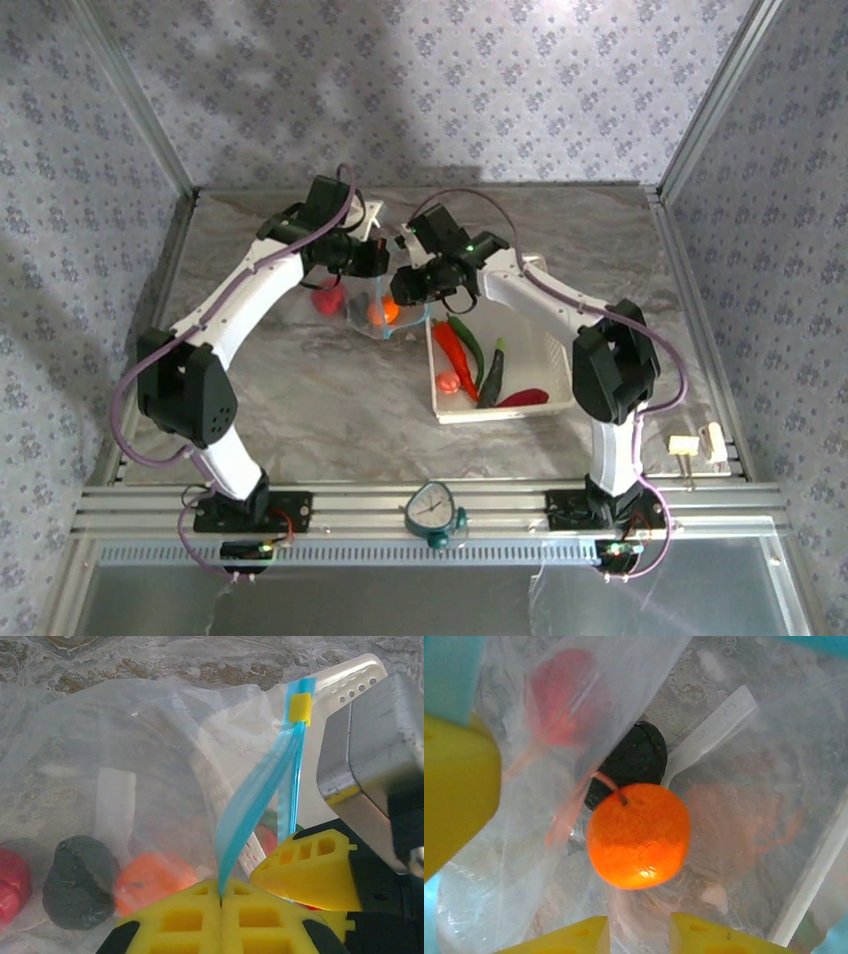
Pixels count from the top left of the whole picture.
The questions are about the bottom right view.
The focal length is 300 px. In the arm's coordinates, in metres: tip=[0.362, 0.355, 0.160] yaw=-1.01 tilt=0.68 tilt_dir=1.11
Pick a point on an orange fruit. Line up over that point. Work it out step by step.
Orange fruit: pixel (636, 836)
Where the gripper would land: (712, 883)
Error right in the image: about -0.023 m
Error up in the image: about 0.033 m
Image right, in the arm's axes = (cos(yaw), sin(yaw)) = (cos(-1.01), sin(-1.01)) = (0.532, -0.847)
Image up, in the arm's axes = (-sin(yaw), cos(yaw)) = (0.847, 0.532)
Move = error right * image right + error up * image up = -0.023 * (0.532, -0.847) + 0.033 * (0.847, 0.532) = (0.016, 0.037) m
Goal = tip + move = (0.362, 0.355) + (0.016, 0.037) = (0.378, 0.392) m
Distance to move = sqrt(0.016^2 + 0.037^2) = 0.040 m
Lined up already (within 0.02 m)? 0.040 >= 0.02, so no
